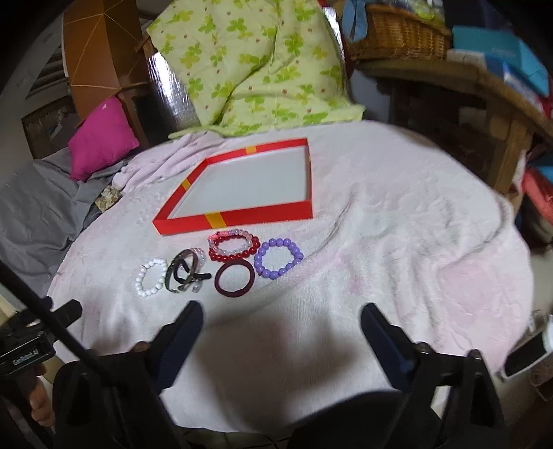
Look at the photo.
camera-to-spot at (173, 166) distance: 61.7 centimetres
depth at the spot at (274, 221): 29.2 centimetres
measured depth of the spot at (354, 291): 20.1 centimetres
